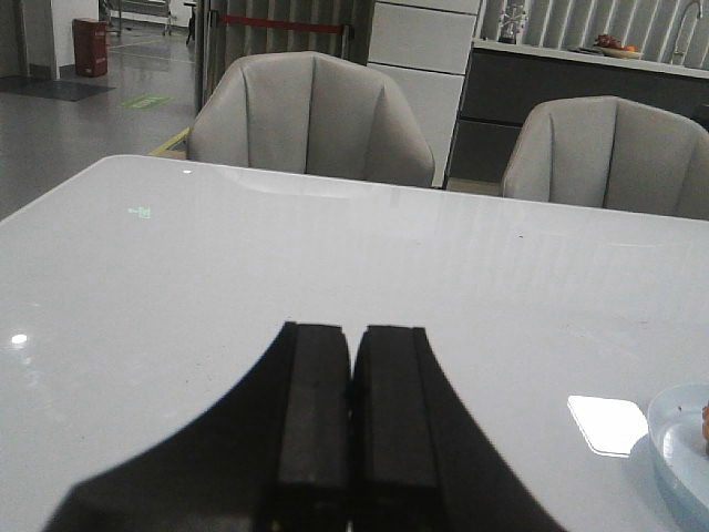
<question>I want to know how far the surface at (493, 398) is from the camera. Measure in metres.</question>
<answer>0.41 metres.</answer>
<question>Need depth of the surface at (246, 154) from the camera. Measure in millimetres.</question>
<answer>1089 millimetres.</answer>
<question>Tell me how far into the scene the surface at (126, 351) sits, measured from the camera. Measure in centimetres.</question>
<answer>41 centimetres.</answer>
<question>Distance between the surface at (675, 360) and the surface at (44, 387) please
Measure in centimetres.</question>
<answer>51 centimetres.</answer>
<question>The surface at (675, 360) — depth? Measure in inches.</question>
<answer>19 inches.</answer>
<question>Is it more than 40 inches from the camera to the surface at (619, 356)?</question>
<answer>No.</answer>
